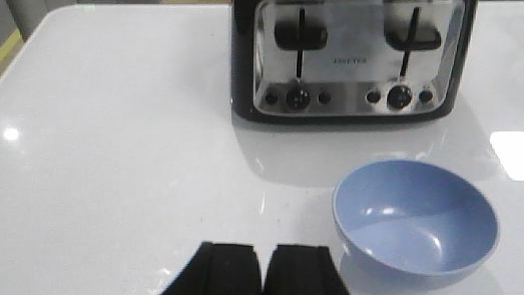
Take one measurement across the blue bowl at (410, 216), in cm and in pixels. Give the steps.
Real size ≈ 13.2 cm
Edge pixels: (335, 218), (496, 218)
Size in pixels = 496 − 335 = 161 px
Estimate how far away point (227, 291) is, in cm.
9.6
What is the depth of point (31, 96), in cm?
64.5
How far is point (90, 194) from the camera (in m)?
0.508
